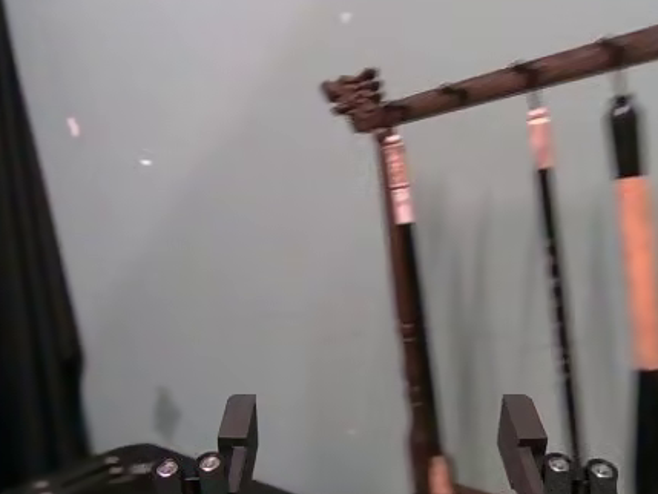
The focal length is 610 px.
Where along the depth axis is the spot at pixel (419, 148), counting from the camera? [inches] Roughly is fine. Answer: approximately 18 in
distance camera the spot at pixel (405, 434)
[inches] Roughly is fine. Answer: approximately 20 in
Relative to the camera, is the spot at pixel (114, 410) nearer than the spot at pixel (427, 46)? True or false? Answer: false
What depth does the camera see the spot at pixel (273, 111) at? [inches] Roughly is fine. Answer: approximately 22 in
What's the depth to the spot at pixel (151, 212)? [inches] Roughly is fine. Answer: approximately 28 in
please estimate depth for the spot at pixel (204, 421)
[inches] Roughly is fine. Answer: approximately 27 in
